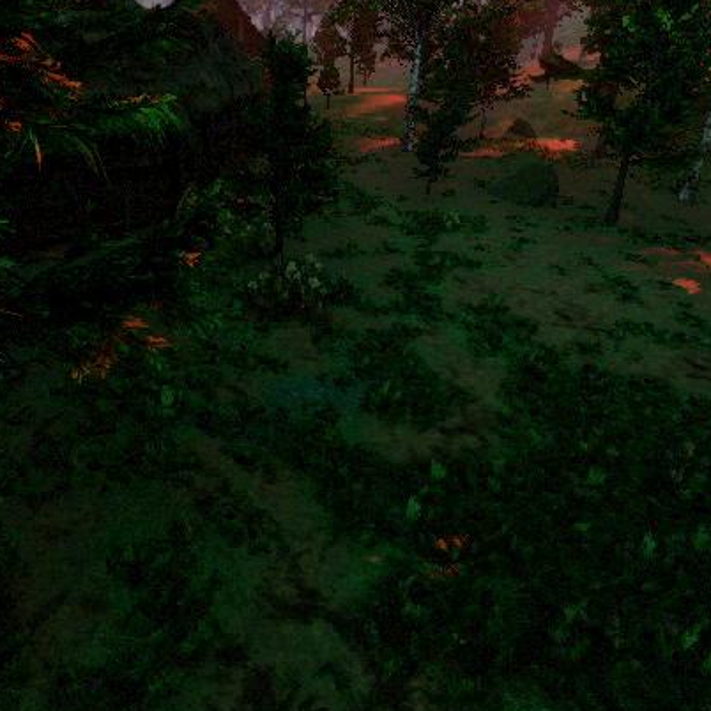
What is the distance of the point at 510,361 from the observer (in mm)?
12799

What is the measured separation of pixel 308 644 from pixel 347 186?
21792 mm

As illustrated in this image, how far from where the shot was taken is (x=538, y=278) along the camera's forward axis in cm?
1738

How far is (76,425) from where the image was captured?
8.32 meters

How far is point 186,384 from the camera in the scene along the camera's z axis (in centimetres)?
1070

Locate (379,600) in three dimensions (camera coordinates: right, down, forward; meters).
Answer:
(0.22, 2.58, 6.47)

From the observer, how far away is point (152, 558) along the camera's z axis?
21.7ft

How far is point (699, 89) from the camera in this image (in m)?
19.8

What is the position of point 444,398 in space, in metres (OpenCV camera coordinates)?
(1.66, 0.76, 11.26)

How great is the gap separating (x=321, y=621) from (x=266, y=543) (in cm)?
110

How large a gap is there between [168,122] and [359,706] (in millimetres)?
5466

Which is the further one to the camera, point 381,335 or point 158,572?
point 381,335

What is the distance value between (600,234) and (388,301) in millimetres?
11079

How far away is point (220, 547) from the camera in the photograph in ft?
22.5

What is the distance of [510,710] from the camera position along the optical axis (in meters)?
5.84

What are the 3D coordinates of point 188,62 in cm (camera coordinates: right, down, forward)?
(-664, -1163, 2077)

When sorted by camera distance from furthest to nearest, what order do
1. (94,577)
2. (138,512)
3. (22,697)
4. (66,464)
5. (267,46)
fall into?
(267,46)
(66,464)
(138,512)
(94,577)
(22,697)

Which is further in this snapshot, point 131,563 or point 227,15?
point 227,15

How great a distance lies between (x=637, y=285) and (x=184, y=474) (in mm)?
14886

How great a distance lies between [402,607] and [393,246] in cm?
1396

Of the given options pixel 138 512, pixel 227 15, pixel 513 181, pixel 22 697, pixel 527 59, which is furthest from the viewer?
pixel 527 59

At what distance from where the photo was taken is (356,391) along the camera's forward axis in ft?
36.8

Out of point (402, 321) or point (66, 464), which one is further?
point (402, 321)
